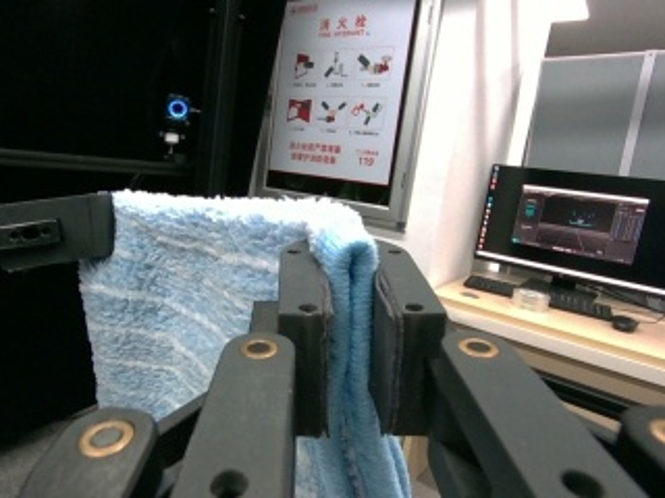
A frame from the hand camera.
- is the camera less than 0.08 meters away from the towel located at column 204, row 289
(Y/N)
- N
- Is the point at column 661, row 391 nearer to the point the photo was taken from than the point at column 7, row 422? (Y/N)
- Y
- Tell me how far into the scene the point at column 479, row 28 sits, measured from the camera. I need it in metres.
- approx. 1.34 meters
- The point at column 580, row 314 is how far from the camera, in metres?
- approx. 1.42 meters
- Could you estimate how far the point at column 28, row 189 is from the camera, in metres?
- approx. 1.14 meters
